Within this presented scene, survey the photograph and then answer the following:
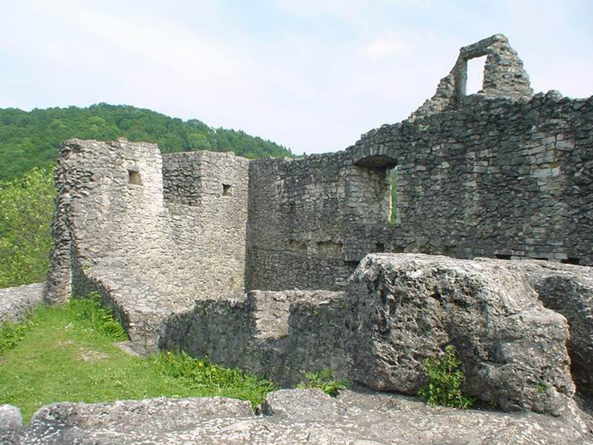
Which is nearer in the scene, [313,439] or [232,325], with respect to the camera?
[313,439]

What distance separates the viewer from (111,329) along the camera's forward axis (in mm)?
9319

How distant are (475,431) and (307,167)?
10.8 meters

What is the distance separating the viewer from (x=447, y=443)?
2.32 m

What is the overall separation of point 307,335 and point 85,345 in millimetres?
4712

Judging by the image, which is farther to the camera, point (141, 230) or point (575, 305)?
point (141, 230)

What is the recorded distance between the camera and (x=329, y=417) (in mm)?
2578

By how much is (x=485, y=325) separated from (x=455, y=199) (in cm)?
568

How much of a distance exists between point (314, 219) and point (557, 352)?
10.2 meters

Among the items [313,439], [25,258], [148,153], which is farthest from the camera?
[25,258]

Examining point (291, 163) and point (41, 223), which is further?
point (41, 223)

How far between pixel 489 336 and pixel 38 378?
6.06 meters

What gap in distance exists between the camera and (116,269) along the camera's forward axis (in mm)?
11461

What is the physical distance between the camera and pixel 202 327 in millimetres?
7210

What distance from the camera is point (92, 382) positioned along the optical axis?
6.54 m

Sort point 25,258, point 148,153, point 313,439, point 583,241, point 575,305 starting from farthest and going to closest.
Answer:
point 25,258 > point 148,153 > point 583,241 > point 575,305 > point 313,439

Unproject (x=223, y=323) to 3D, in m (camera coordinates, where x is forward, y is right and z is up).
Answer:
(6.86, -0.92, -1.28)

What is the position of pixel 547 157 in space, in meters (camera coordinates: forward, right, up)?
(6.92, 3.18, 0.83)

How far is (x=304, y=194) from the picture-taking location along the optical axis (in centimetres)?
1312

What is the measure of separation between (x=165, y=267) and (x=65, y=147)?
3.60m

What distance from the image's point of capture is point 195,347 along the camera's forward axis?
7326 millimetres

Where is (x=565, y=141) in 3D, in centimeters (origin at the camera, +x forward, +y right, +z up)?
(674, 331, 100)

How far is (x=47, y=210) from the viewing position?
79.9 ft
